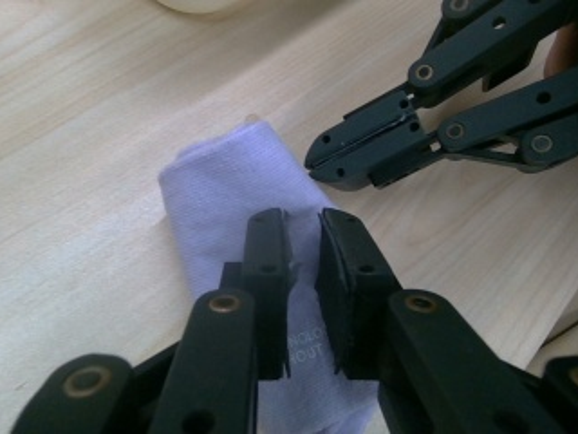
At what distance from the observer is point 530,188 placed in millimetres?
198

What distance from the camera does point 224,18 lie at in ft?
0.55

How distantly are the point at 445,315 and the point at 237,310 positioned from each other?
0.116 ft

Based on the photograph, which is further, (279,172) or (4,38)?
(4,38)

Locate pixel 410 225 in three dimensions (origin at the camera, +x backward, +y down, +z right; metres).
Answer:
(-0.170, 0.003, 0.051)

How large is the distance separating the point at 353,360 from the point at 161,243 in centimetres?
8.3

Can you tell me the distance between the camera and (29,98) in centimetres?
13.4

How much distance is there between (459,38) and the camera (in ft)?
0.41

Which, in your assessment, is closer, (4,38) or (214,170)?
(214,170)

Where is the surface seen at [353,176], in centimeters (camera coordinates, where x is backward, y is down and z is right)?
(-13.1, -1.3, 2.1)

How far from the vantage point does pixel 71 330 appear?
120mm

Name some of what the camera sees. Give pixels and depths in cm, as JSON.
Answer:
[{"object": "cloth", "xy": [224, 190], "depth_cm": 9.9}]

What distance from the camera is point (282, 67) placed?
0.561 ft

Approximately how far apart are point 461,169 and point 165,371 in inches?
6.52

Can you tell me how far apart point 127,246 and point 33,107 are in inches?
2.41

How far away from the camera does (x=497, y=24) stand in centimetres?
12.2

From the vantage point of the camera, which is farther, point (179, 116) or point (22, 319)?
point (179, 116)

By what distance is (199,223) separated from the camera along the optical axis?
101 mm
